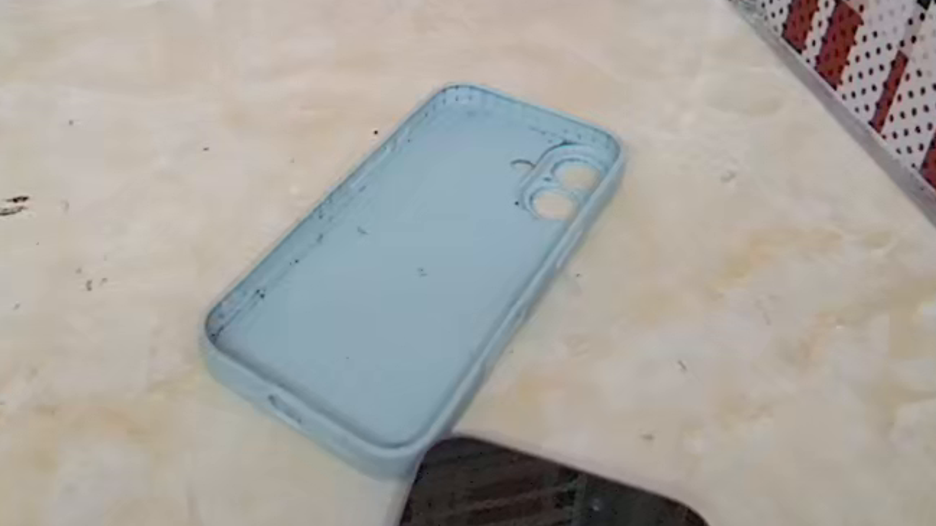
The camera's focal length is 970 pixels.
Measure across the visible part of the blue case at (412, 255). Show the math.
True span ≈ 7.5 cm
Endpoints: (326, 196), (515, 326)
Span in the image = √((515 − 326)² + (326 − 196)²) = 229 px
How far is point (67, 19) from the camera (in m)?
0.412
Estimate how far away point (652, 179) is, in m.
0.334
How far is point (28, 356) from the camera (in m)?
0.270
